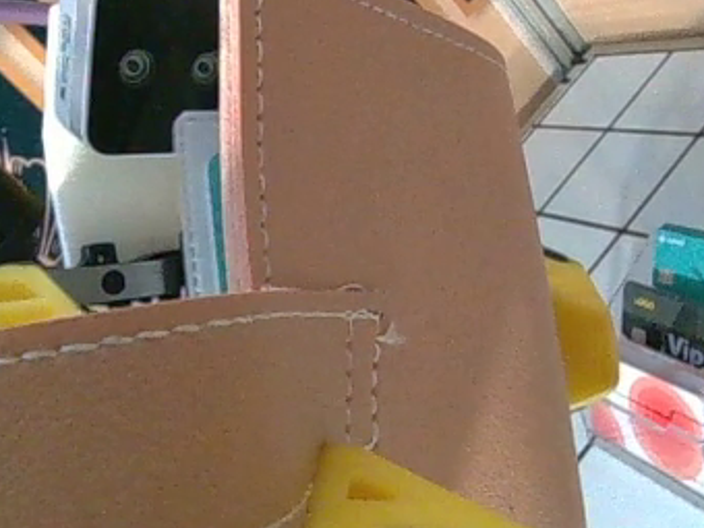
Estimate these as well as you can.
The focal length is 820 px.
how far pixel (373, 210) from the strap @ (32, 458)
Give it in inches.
2.3 in.
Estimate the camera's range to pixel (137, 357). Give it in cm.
6.3 cm.
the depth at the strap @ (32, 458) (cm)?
5.6 cm.
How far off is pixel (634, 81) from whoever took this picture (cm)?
75.6 cm.
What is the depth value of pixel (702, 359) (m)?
0.450 m.
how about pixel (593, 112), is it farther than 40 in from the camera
Nope.
